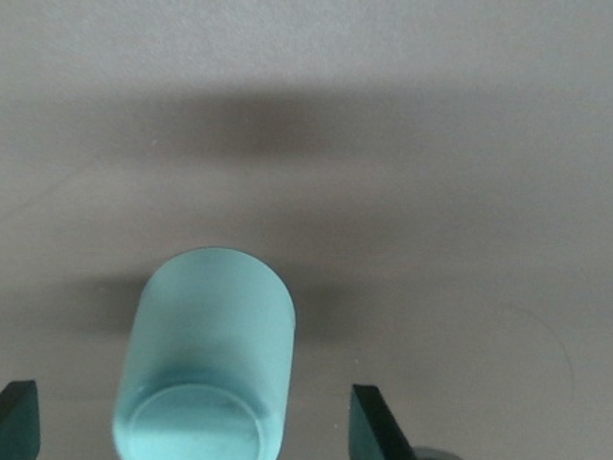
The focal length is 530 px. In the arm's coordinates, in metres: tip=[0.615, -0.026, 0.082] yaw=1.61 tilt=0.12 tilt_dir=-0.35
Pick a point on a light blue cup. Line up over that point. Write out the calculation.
Light blue cup: pixel (199, 418)
Going straight down, the gripper lands at: (199, 397)
Offset right in the image: about 0.000 m
Offset up in the image: about -0.004 m
Image right, in the arm's axes = (cos(yaw), sin(yaw)) = (cos(1.61), sin(1.61)) = (-0.039, 0.999)
Image up, in the arm's axes = (-sin(yaw), cos(yaw)) = (-0.999, -0.039)
Move = offset right * image right + offset up * image up = 0.000 * (-0.039, 0.999) + (-0.004) * (-0.999, -0.039) = (0.004, 0.000) m
New position = tip + move = (0.615, -0.026) + (0.004, 0.000) = (0.619, -0.026) m
Length of the move = sqrt(0.004^2 + 0.000^2) = 0.004 m
Lined up to begin with (within 0.02 m)? 0.004 < 0.02, so yes
